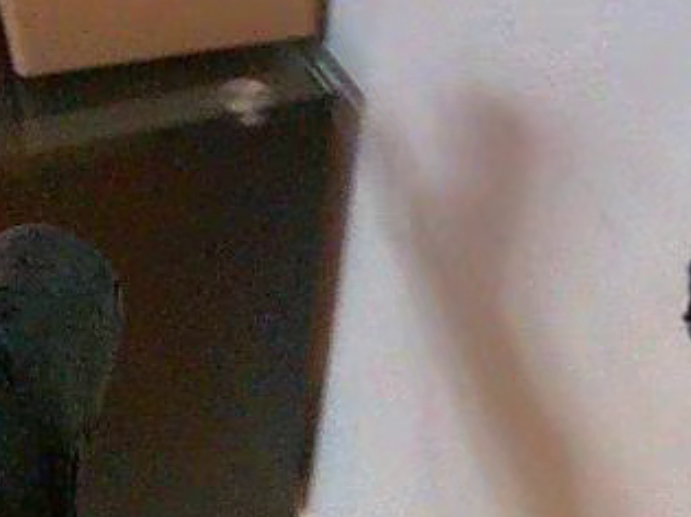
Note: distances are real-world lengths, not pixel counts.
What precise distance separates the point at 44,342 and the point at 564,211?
0.980 feet

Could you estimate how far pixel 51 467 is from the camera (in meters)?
0.078

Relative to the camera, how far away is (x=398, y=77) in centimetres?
45.1

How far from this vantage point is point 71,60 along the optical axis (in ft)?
1.492

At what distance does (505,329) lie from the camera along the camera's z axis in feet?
1.409

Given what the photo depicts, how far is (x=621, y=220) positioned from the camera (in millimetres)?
320

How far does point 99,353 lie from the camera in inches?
3.57

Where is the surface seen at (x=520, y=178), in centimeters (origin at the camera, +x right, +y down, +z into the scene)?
(7.5, -3.5, 37.8)

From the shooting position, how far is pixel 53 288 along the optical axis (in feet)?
0.275

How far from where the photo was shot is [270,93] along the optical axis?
479 mm

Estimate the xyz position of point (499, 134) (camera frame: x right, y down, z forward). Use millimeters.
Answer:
(67, -55, 385)

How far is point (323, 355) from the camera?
2.184 ft

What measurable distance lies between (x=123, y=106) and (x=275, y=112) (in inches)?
3.30

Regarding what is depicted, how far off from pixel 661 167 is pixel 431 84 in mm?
156

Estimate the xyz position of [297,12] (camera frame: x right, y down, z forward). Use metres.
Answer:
(-0.029, -0.143, 0.499)
